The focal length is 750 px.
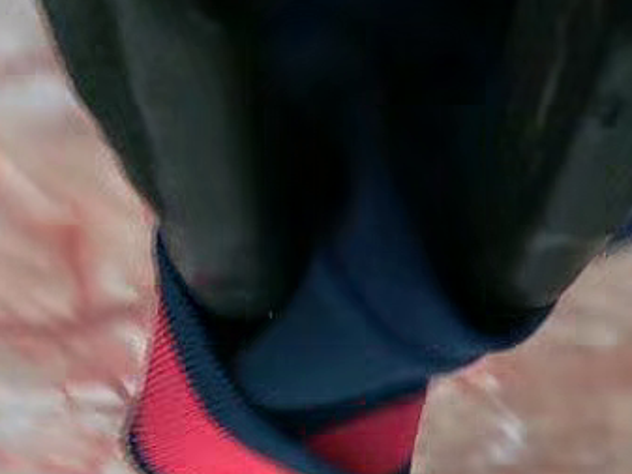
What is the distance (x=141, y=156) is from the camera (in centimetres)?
6.6

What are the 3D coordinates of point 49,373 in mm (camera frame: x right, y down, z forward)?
(-119, 62, 338)

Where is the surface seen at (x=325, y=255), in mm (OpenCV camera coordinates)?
(1, 2, 77)

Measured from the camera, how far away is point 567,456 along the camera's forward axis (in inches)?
16.51

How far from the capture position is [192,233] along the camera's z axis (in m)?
0.071

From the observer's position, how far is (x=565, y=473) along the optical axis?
439 mm

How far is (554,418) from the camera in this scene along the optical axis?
1.239 feet

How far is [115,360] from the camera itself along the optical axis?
0.323 meters

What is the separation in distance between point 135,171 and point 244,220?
0.010m

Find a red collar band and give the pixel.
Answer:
(188, 416)

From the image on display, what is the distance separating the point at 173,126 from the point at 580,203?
0.116 ft

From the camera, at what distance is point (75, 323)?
0.297 meters

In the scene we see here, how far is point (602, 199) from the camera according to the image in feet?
0.213

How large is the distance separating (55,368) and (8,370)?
2.3 cm

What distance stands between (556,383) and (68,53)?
32.3cm
